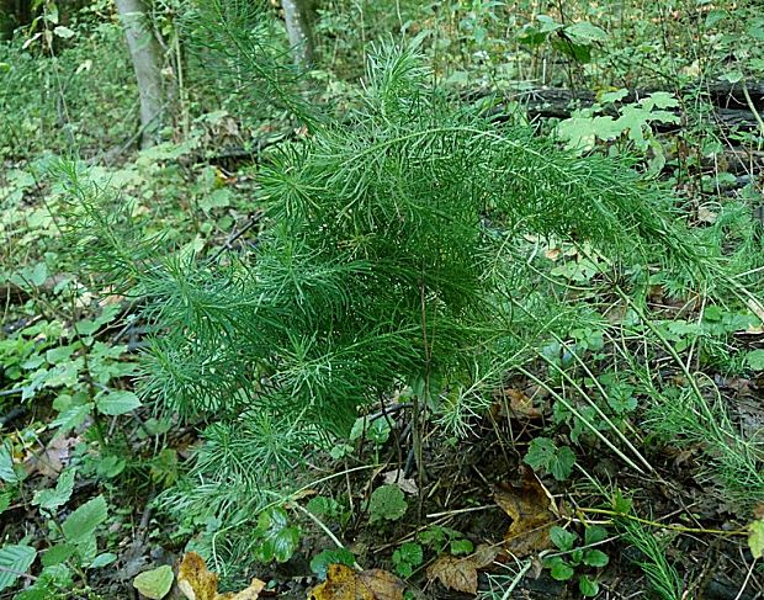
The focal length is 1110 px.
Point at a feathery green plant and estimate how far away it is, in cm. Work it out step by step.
Pixel: (360, 274)
Endpoints: (143, 397), (611, 160)
Size in pixels = sqrt((611 - 143)^2 + (397 - 160)^2) = 525 px
Actual size: about 52.2 cm
Distance from the camera = focal length * actual size / size in pixels = 1110 * 52.2 / 525 = 110.4 cm
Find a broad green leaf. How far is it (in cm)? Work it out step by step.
Pixel: (275, 536)
Endpoints: (274, 508), (277, 561)
Size in pixels = sqrt((277 - 274)^2 + (561 - 508)^2) = 53 px
Actual size: about 6.1 cm
Distance from the camera = focal length * actual size / size in pixels = 1110 * 6.1 / 53 = 127.8 cm
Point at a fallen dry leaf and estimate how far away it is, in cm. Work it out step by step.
Pixel: (526, 515)
Endpoints: (524, 471), (529, 553)
Size in pixels = sqrt((529 - 524)^2 + (553 - 471)^2) = 82 px
Actual size: about 9.5 cm
Distance from the camera = focal length * actual size / size in pixels = 1110 * 9.5 / 82 = 128.6 cm
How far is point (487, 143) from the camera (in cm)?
105.6
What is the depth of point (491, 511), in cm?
131.4
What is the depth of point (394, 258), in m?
1.116
